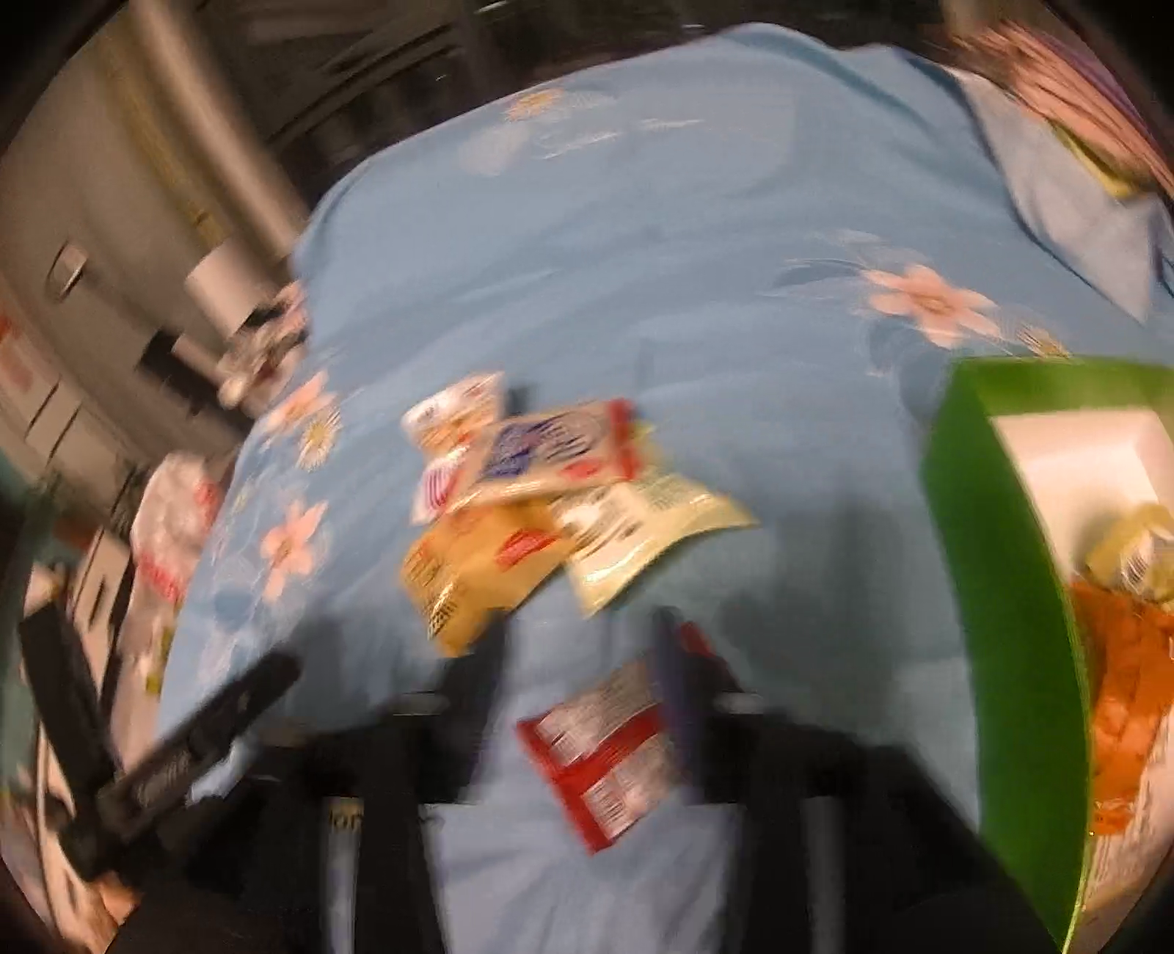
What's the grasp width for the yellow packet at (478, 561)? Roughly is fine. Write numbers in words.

eight centimetres

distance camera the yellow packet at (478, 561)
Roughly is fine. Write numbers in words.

nineteen centimetres

